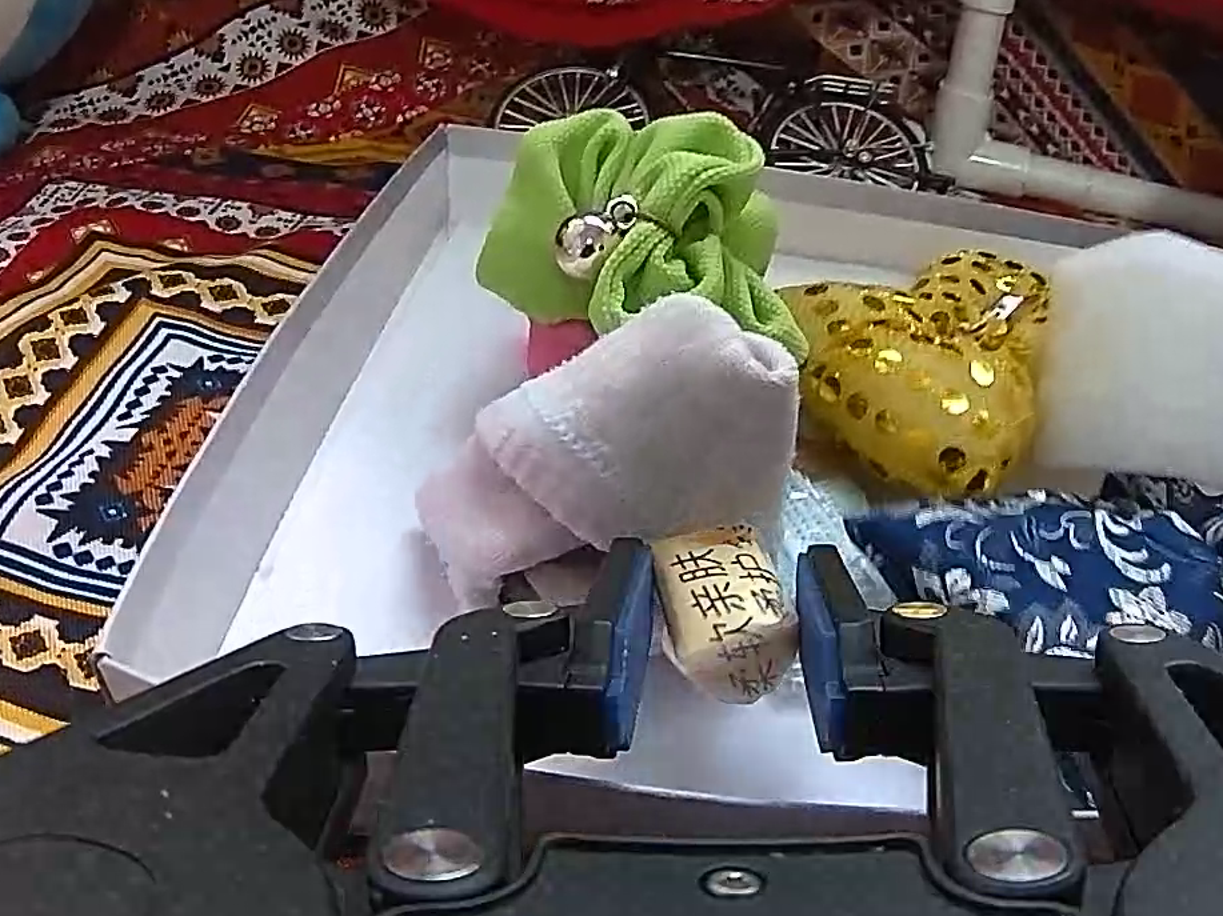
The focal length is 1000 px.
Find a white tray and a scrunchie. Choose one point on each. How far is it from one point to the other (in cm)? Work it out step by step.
White tray: at (288, 523), depth ≈ 19.9 cm
Scrunchie: at (704, 234), depth ≈ 20.7 cm
Difference across the image ≈ 11.0 cm
Depth difference = 20.7 - 19.9 = 0.8 cm
Straight-line distance = √(difference across the image² + depth difference²) = √(11.0² + 0.8²) = 11.0 cm
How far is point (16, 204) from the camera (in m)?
0.297
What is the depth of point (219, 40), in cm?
39.0
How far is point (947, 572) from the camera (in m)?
0.181
